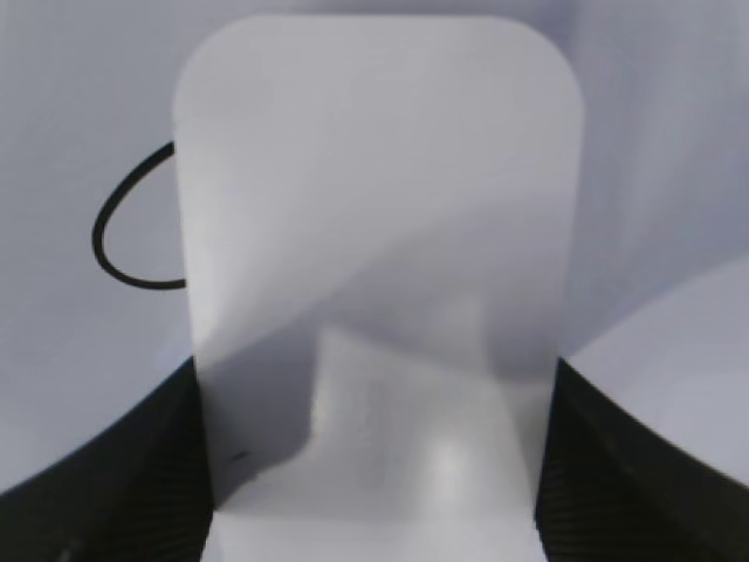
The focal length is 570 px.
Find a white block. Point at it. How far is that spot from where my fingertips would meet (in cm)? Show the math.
Where the fingertips would meet: at (371, 380), depth: about 12.1 cm
White block: at (375, 234), depth: about 8.8 cm
Ahead = object depth - fingertip depth = 8.8 - 12.1 = -3.3 cm
Right of the fingertips: about 0.1 cm
Down from the fingertips: about -2.9 cm
Distance = sqrt(ahead^2 + right^2 + down^2) = sqrt((-3.3)^2 + 0.1^2 + (-2.9)^2) = 4.4 cm
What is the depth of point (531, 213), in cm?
8.7
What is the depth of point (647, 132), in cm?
12.7
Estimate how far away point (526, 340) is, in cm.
9.3
